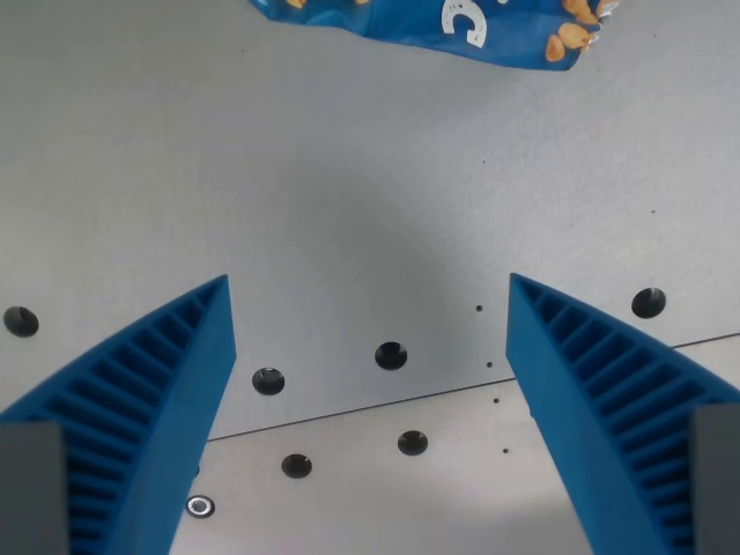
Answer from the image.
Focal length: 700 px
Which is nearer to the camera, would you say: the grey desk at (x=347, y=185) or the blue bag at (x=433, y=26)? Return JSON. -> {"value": "blue bag"}
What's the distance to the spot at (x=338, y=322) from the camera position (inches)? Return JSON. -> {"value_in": 14.8}
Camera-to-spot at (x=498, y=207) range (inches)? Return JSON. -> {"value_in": 13.8}
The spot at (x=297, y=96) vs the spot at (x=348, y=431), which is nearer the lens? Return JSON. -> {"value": "spot at (x=297, y=96)"}
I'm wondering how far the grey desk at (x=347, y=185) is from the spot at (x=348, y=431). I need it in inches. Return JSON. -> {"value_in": 5.9}
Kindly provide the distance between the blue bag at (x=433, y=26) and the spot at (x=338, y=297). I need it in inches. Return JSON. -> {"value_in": 5.7}
